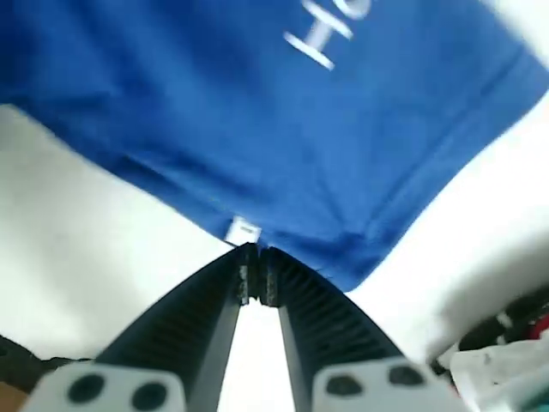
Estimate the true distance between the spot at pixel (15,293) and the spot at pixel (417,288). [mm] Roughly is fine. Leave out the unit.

241

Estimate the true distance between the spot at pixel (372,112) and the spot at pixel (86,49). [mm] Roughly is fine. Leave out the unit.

125

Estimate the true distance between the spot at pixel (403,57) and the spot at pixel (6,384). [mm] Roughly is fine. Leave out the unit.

324

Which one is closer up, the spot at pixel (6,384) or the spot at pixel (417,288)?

spot at pixel (417,288)

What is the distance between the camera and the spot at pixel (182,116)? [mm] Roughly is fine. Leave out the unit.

169

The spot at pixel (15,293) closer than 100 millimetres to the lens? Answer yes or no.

no

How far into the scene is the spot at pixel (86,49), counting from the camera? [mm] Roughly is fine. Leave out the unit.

163

